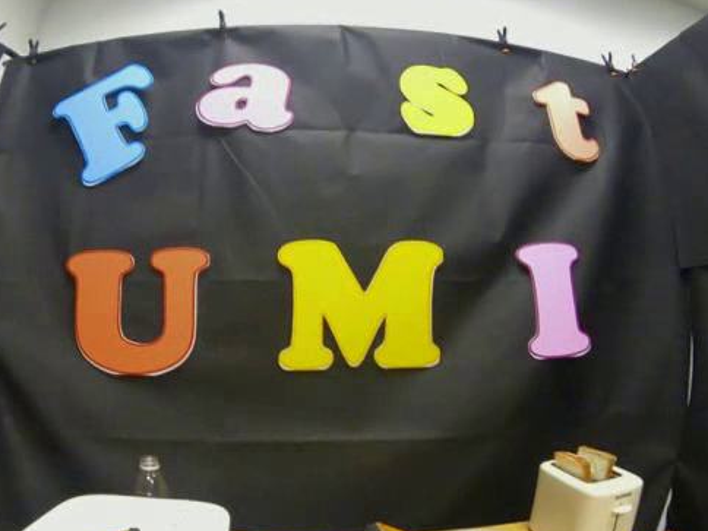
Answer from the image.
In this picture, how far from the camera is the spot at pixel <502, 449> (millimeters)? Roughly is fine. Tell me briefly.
Around 899 millimeters.
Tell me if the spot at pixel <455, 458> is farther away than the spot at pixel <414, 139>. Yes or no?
no
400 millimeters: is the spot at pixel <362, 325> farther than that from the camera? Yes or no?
yes
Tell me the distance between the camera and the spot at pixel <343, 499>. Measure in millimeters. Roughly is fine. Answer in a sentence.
The depth is 841 millimeters.
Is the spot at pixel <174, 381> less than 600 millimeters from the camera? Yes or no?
no
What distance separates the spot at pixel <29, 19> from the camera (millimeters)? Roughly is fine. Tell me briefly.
1063 millimeters or so.
